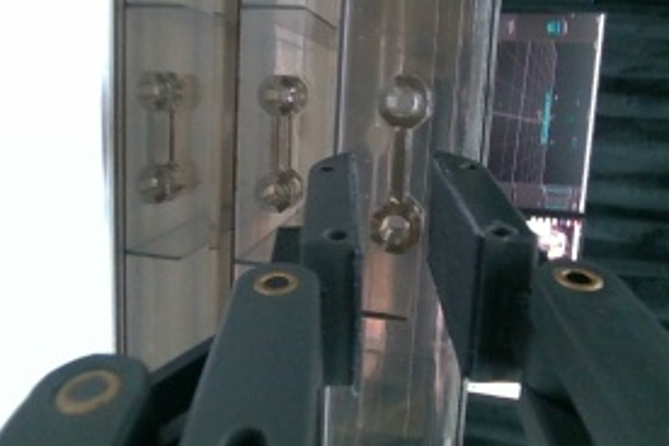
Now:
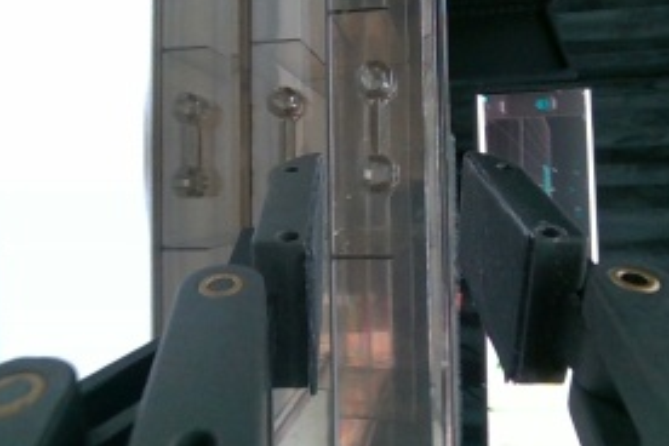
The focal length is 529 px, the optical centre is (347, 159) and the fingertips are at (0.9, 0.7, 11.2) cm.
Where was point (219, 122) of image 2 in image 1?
[197, 101]
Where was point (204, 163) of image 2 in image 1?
[177, 155]
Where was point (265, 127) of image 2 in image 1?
[253, 118]
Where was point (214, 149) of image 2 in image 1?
[190, 134]
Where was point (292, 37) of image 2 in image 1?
[293, 1]
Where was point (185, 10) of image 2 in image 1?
out of view
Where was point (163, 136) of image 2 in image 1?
[126, 124]
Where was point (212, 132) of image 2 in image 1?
[187, 113]
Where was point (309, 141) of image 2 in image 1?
[307, 143]
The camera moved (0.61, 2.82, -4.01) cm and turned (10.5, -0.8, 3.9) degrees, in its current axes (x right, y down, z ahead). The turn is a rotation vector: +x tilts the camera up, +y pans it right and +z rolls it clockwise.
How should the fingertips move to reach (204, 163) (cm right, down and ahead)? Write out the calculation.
In image 1: (177, 155)
Lens distortion: small
With the camera's turn undone = (177, 155) rotated by (-10.5, 0.8, -3.9) degrees = (186, 264)
Shift in y = 264 − 163 = 101 px
Pixels from centre = 264 − 159 = 105 px
Depth = (focal length × move down − pixels from centre × move ahead) / shift = (529 × 2.82 − 105 × (-4.01)) / 101 = (1491.78 − (-421.05)) / 101 = 1912.83 / 101 = 18.9 cm
Right of the camera = (x − centre x) × depth / focal length = (204 − 347) × 18.9 / 529 = -5.1 cm
Down from the camera = (y − centre y) × depth / focal length = (163 − 159) × 18.9 / 529 = 0.1 cm
Offset = (right, down, depth) − fingertips = (-5.1, 0.1, 18.9) − (0.9, 0.7, 11.2) = (-6.0, -0.6, 7.7) cm
Is that point where the fingertips would close? no
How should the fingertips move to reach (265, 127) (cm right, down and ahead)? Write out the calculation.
In image 1: (253, 118)
Lens distortion: small
With the camera's turn undone = (253, 118) rotated by (-10.5, 0.8, -3.9) degrees = (261, 221)
Shift in y = 221 − 127 = 94 px
Pixels from centre = 221 − 159 = 62 px
Depth = (focal length × move down − pixels from centre × move ahead) / shift = (529 × 2.82 − 62 × (-4.01)) / 94 = (1491.78 − (-248.62)) / 94 = 1740.4 / 94 = 18.5 cm
Right of the camera = (x − centre x) × depth / focal length = (265 − 347) × 18.5 / 529 = -2.9 cm
Down from the camera = (y − centre y) × depth / focal length = (127 − 159) × 18.5 / 529 = -1.1 cm
Offset = (right, down, depth) − fingertips = (-2.9, -1.1, 18.5) − (0.9, 0.7, 11.2) = (-3.8, -1.8, 7.3) cm
Is that point where the fingertips would close? no
